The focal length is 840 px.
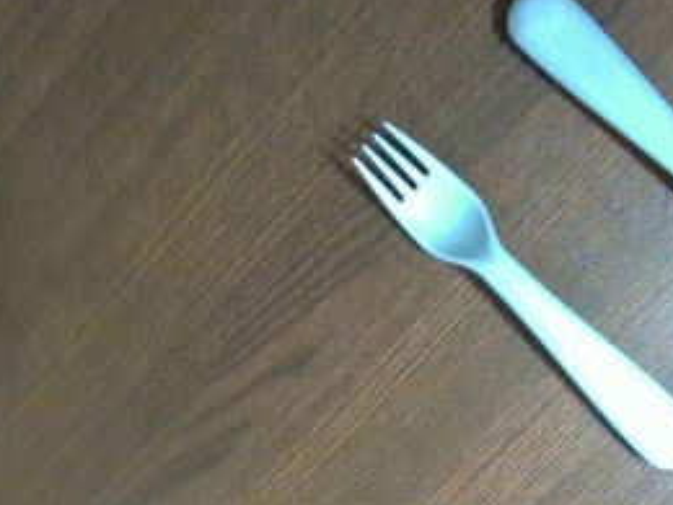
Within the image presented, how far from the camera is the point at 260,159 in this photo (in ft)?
0.994

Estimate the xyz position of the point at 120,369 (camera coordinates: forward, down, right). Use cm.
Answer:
(31.0, 4.4, -8.1)

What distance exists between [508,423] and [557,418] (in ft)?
0.058

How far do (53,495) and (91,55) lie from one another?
166 millimetres

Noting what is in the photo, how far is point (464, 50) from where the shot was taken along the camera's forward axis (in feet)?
0.976

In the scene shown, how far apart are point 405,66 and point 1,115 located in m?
0.146

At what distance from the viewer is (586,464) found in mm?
304

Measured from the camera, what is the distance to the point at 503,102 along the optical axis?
0.298m

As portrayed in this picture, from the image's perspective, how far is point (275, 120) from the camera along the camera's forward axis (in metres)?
0.302

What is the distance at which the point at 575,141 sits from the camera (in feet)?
0.976

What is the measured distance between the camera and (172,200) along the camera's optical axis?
305 mm

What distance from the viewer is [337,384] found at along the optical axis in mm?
306

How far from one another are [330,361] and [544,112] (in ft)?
0.377

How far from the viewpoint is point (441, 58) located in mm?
298

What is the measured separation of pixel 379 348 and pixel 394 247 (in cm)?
3.7

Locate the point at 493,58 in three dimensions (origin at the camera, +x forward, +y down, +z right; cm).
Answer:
(29.7, -6.6, 5.3)

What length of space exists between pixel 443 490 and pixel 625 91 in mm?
153

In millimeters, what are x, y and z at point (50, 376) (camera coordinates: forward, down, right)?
(311, 47, -108)
